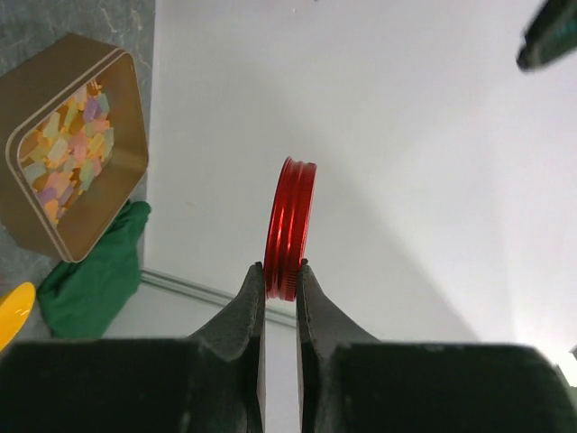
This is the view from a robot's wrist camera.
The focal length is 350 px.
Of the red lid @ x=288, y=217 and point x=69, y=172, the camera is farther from point x=69, y=172.
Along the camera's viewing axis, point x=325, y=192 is 64.8 cm out.
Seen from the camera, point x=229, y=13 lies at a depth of 51.5 cm.
